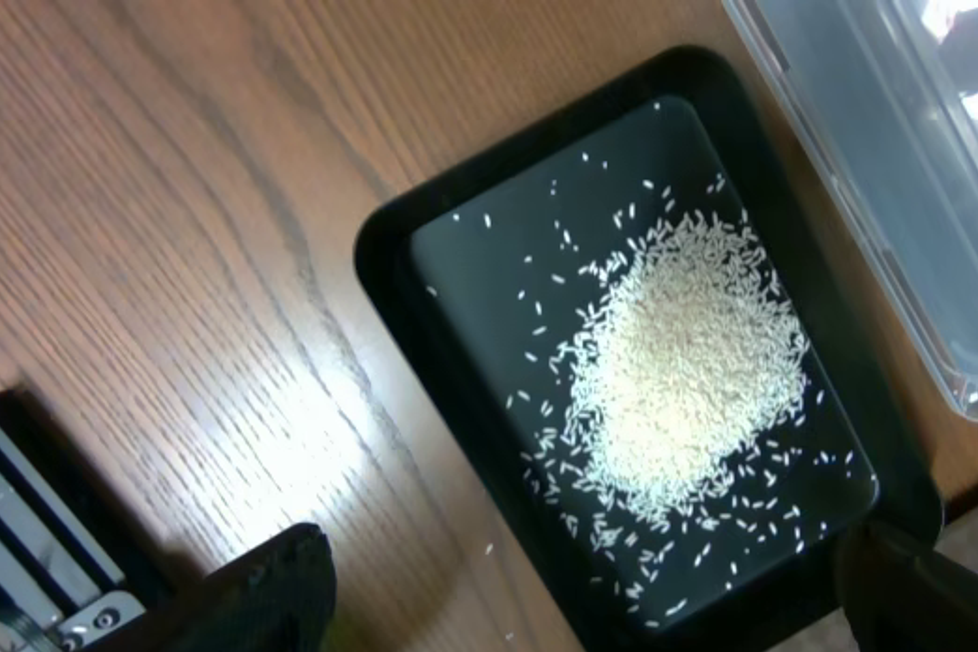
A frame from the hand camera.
> Quick one: fingertip distance to the black tray at (666, 124)? Use mm. Leave out the unit.
251
